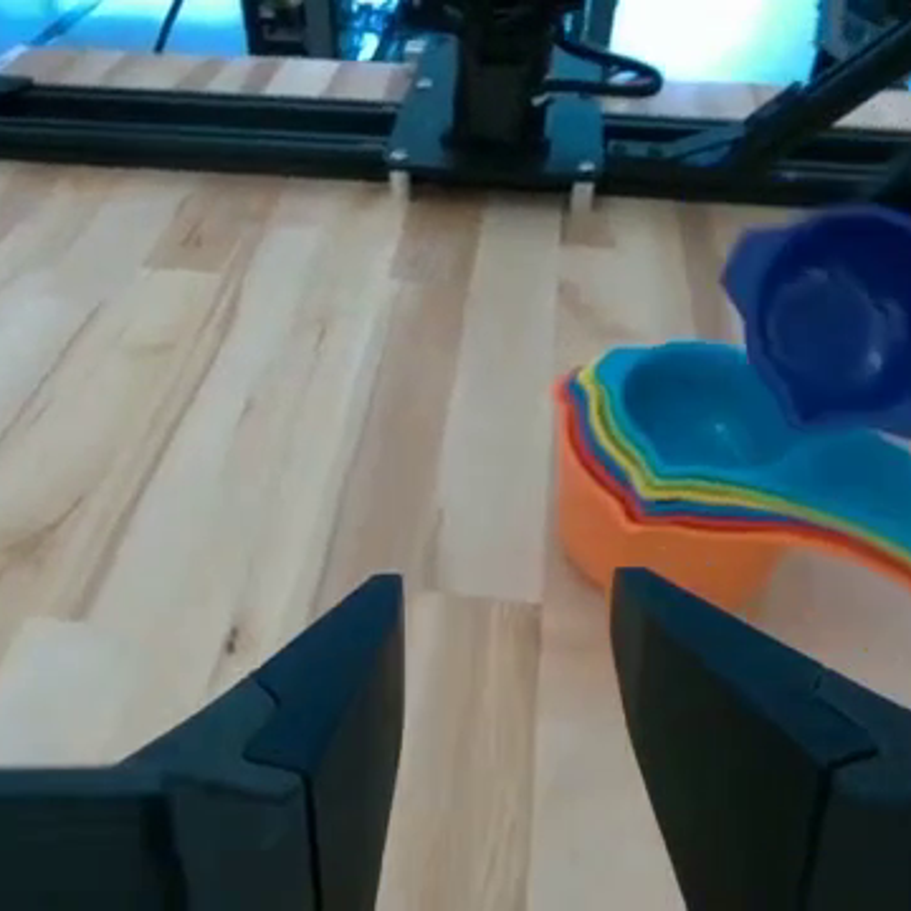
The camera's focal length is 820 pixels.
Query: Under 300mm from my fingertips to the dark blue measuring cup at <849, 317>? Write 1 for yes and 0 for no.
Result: 1
